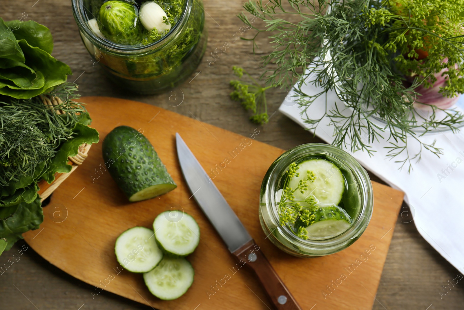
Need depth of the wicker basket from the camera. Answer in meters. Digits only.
0.346
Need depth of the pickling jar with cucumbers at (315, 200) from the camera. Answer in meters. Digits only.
0.313
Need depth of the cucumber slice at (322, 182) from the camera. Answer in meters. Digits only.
0.319
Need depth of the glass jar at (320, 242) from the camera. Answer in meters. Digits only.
0.317
